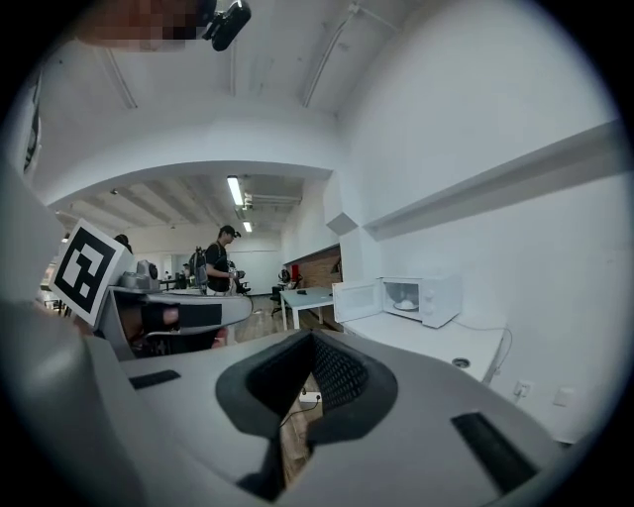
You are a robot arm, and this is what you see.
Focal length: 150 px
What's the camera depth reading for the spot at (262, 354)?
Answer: From the viewpoint of this photo, the spot at (262, 354) is 0.07 m away.
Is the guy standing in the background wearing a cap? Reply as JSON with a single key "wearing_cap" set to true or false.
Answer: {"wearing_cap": true}
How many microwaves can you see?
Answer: There is one microwave.
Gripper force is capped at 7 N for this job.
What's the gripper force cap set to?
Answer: 7 N
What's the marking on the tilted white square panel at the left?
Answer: It has a blocky black-and-white square marker, like a fiducial tag.
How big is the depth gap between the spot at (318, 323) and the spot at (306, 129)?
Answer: The camera's distance to the spot at (318, 323) is greater than its distance to the spot at (306, 129) by 1.29 m.
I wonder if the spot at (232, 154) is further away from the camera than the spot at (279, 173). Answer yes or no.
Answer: no
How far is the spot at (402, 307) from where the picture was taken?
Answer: Measured from the camera, the spot at (402, 307) is 0.83 m away.
